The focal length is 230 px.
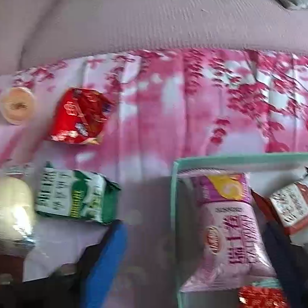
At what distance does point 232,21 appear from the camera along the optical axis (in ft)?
1.07

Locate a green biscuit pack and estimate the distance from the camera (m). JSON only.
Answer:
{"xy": [75, 201], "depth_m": 0.179}

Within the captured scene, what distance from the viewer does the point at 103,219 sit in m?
0.18

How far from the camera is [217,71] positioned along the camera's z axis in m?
0.28

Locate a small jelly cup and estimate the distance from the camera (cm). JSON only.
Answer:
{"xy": [17, 105], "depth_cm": 23.8}

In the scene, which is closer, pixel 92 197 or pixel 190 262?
pixel 190 262

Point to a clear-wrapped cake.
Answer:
(5, 207)

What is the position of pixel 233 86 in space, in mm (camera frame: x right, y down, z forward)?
(96, -85, 265)

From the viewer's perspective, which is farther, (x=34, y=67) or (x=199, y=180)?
(x=34, y=67)

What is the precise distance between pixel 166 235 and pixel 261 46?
1.016 ft

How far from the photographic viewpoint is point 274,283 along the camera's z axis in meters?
0.13

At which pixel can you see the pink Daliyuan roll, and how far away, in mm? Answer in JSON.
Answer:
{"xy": [230, 229], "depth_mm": 141}

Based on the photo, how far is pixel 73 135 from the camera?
0.19 meters

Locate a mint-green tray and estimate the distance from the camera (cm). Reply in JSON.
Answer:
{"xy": [179, 225], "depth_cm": 16.4}

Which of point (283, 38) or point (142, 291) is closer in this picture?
point (142, 291)

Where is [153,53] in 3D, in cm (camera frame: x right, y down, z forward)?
(-0.5, -13.8, 29.9)

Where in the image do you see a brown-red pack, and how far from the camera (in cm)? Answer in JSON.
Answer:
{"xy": [302, 204], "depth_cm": 16.5}

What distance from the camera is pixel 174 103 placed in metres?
0.25

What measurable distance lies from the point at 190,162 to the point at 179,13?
28.2 centimetres

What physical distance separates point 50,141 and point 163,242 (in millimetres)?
158

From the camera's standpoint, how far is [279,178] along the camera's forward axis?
19.9 cm

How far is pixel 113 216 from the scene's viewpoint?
0.19 metres

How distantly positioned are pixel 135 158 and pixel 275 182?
0.448 feet
